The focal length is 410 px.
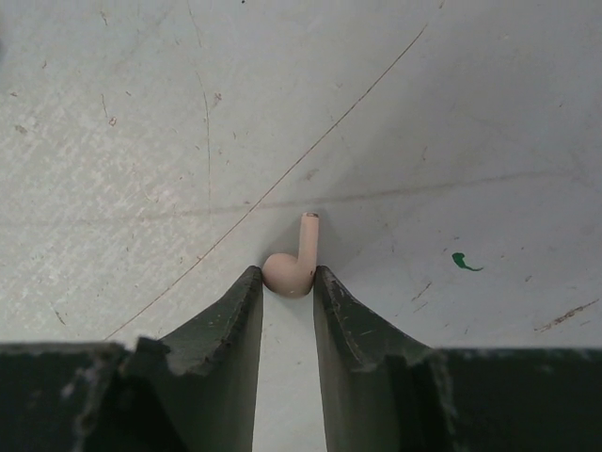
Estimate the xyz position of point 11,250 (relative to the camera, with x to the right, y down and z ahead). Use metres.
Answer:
(-0.112, 0.009, 0.152)

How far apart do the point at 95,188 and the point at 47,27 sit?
5.3 cm

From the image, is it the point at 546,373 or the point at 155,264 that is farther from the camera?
the point at 155,264

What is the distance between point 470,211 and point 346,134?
0.167 feet

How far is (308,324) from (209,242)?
0.051 m

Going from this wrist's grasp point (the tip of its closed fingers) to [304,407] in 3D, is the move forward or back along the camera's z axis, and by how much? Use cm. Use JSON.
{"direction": "forward", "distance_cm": 2.6}

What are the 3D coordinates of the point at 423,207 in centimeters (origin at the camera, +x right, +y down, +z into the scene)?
(4.2, -0.6, 14.1)

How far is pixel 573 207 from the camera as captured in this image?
140 mm

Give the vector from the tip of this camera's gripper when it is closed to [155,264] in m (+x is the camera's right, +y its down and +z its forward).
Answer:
(-0.050, -0.004, 0.003)

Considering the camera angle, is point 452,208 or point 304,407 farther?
point 304,407

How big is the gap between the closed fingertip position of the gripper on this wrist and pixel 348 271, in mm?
23

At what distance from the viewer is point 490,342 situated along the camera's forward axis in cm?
16.0

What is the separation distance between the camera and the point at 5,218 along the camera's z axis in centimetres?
14.8

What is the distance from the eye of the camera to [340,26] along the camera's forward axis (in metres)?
0.122

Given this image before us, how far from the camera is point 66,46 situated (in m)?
0.126

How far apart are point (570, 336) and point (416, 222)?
0.258 feet

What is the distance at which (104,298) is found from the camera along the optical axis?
159mm

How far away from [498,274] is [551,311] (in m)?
0.027

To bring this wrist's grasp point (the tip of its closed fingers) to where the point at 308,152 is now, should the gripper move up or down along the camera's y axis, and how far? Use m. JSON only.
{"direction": "up", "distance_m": 0.043}

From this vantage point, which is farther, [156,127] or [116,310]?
[116,310]

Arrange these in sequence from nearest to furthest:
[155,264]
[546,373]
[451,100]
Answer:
[546,373] → [451,100] → [155,264]

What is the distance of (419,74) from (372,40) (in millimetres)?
18

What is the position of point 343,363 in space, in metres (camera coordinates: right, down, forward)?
(0.007, 0.024, 0.071)

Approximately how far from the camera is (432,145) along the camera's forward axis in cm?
13.4

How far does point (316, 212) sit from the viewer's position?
0.470 feet

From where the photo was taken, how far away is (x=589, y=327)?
0.513ft

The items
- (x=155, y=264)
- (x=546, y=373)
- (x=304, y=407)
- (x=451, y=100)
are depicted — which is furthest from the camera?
(x=304, y=407)
